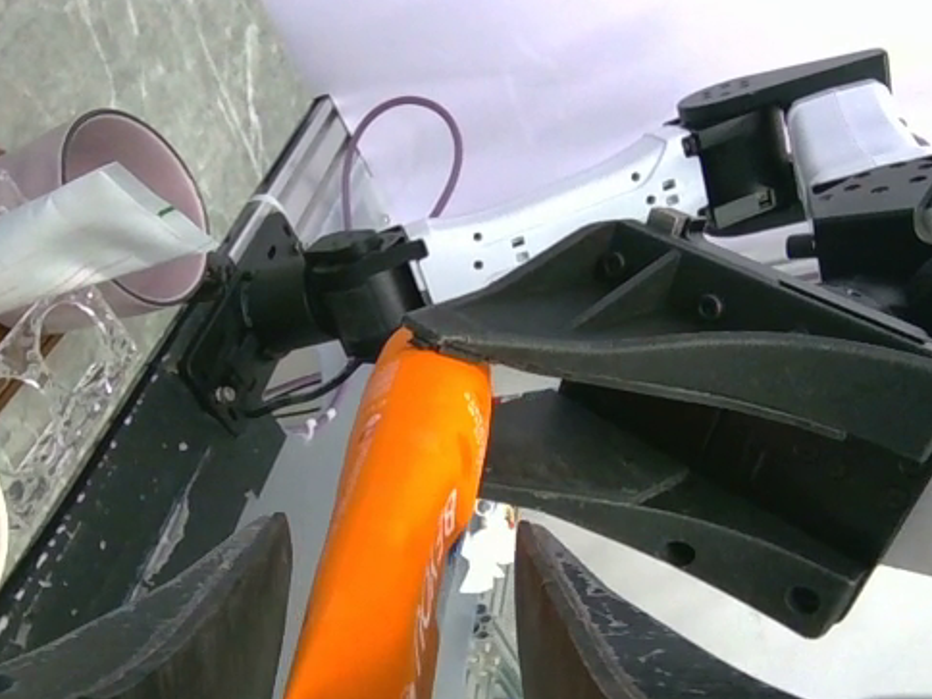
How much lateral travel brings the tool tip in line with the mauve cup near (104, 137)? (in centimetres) left 14.4 centimetres
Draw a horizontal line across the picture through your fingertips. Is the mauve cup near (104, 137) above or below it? above
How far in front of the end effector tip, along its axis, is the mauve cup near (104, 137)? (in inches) ~10.0 inches
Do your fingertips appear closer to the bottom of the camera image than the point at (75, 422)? yes
